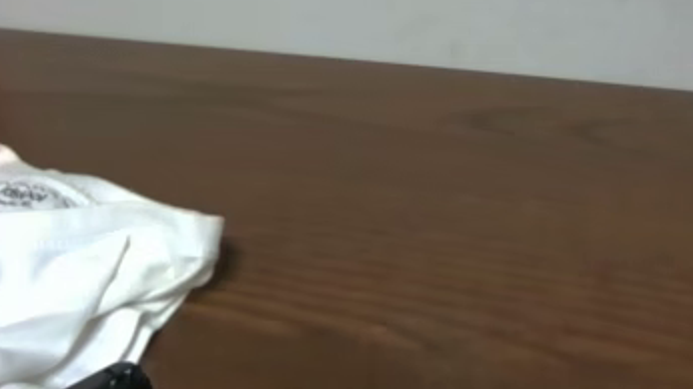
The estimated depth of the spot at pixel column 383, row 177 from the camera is 45.7 cm.
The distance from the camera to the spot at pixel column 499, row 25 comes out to 57.6 cm.
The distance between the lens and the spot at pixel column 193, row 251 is 34.4 cm.
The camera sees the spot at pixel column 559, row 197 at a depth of 42.7 cm.
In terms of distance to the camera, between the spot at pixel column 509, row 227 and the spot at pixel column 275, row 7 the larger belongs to the spot at pixel column 275, row 7.
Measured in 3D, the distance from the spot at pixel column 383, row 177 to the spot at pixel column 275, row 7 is 25.0 cm.
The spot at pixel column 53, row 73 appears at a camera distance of 61.5 cm.
